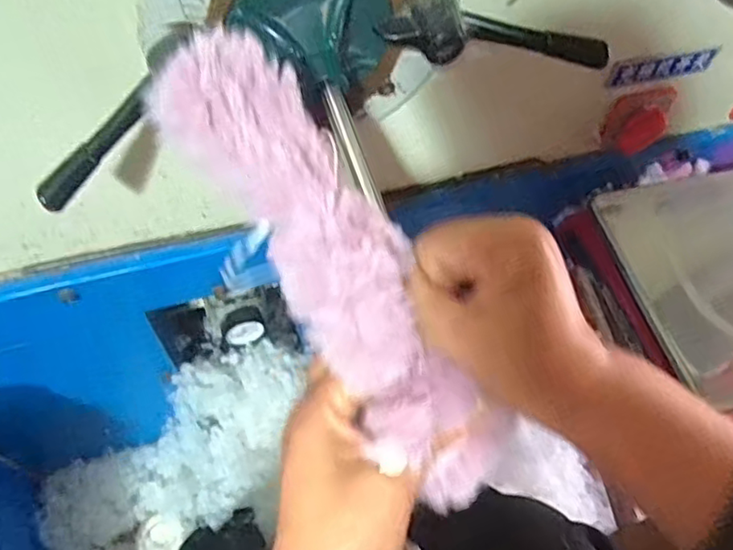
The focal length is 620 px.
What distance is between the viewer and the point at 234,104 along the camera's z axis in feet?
0.831

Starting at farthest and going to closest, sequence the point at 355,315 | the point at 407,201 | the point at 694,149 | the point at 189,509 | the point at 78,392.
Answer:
the point at 189,509
the point at 78,392
the point at 694,149
the point at 407,201
the point at 355,315

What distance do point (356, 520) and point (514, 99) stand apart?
1.285ft

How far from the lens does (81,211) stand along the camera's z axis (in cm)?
48.2

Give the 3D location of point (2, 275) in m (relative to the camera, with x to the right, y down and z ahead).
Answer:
(-0.298, 0.000, 0.506)

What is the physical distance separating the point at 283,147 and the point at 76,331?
532 mm

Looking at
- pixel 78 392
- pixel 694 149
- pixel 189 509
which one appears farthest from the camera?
pixel 189 509

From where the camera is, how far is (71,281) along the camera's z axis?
512 millimetres

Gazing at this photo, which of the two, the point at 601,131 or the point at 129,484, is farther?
the point at 129,484

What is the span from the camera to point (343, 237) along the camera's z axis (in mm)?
259

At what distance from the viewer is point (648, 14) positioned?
1.595ft

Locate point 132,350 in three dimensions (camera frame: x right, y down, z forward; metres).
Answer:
(-0.284, 0.092, 0.749)

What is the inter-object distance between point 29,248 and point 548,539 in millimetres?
456

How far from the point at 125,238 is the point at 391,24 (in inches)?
11.07

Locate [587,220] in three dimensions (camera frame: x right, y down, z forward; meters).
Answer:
(0.215, -0.053, 0.603)

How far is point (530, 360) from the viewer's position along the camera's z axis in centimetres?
26.8

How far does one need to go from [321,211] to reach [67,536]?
31.12 inches

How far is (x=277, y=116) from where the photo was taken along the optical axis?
10.43 inches

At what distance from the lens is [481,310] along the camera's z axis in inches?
10.42

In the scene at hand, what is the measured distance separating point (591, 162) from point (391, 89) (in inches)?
10.59

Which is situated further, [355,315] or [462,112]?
[462,112]

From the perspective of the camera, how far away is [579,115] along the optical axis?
0.562m

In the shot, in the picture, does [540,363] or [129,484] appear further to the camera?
[129,484]
